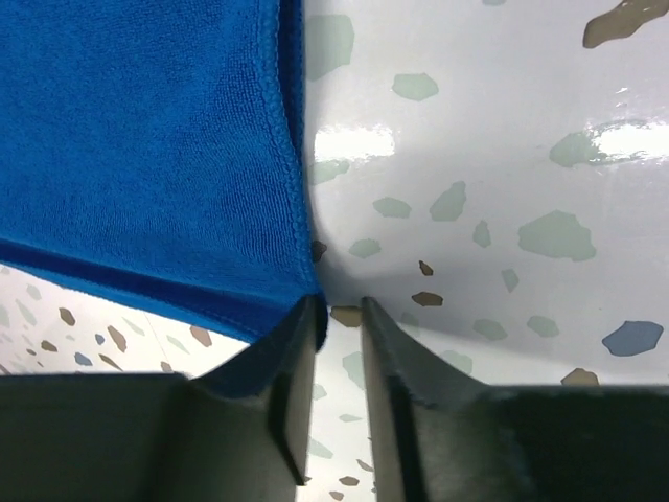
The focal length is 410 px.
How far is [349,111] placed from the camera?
0.378 ft

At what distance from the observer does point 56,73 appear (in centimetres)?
14.6

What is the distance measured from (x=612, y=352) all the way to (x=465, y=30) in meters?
0.102

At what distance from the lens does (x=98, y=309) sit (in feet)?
0.749

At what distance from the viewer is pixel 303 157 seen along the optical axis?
129 mm

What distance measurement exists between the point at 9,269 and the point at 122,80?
0.177 meters

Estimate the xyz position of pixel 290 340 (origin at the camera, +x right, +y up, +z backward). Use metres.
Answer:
(-0.013, -0.020, -0.101)

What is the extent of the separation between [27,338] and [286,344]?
288 mm

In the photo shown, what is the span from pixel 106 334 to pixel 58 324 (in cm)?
4.5

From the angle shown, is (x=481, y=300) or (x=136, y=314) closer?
(x=481, y=300)

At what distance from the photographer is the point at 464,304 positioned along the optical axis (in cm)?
13.5

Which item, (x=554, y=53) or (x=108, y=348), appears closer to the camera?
(x=554, y=53)

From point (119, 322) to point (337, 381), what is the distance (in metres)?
0.132

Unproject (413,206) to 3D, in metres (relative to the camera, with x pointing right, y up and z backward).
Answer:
(0.021, 0.015, -0.124)

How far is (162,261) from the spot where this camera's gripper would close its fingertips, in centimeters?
8.0

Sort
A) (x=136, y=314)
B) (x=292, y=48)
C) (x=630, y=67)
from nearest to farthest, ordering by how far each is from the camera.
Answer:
1. (x=630, y=67)
2. (x=292, y=48)
3. (x=136, y=314)

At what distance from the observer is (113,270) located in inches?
7.56

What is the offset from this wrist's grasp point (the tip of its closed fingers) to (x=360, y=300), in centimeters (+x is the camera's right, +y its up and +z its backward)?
(0.8, 0.2, -0.2)

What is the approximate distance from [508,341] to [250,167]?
0.103 meters

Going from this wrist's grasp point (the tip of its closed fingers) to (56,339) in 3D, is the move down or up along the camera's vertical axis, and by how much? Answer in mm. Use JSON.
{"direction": "down", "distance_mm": 37}

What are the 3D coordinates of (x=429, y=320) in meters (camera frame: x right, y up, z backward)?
(0.030, -0.022, -0.144)

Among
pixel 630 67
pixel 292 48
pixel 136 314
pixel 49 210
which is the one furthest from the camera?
pixel 136 314

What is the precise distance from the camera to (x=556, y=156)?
0.333ft

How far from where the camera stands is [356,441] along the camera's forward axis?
20.2 centimetres

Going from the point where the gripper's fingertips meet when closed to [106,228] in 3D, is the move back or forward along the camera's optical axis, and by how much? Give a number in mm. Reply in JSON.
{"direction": "forward", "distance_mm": 29}

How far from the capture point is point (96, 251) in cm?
18.6

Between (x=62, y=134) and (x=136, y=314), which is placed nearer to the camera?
(x=62, y=134)
